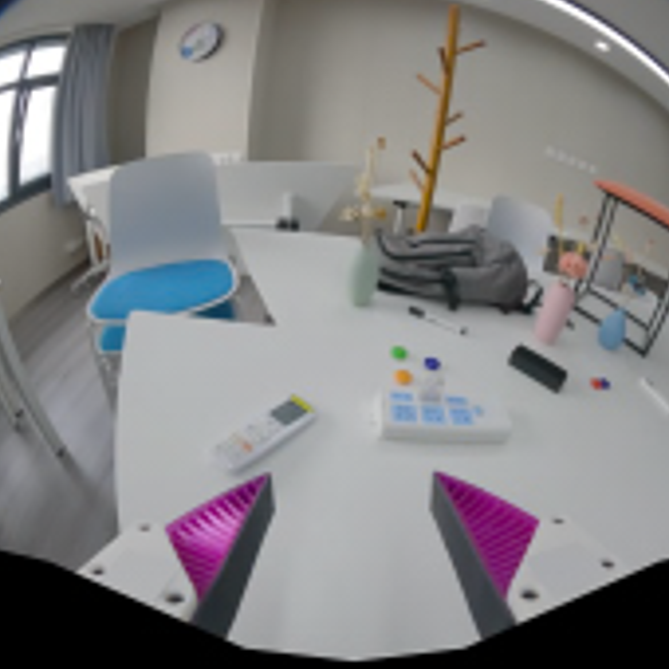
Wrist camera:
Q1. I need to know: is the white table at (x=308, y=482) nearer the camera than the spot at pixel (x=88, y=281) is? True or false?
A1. true

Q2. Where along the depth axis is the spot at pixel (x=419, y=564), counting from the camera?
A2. 0.315 m

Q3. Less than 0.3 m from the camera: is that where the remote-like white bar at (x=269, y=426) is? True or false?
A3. false

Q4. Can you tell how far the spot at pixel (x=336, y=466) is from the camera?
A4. 0.432 m

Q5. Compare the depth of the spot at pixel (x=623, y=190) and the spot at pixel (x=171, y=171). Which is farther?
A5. the spot at pixel (x=171, y=171)

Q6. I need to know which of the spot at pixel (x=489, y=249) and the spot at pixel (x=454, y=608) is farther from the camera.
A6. the spot at pixel (x=489, y=249)

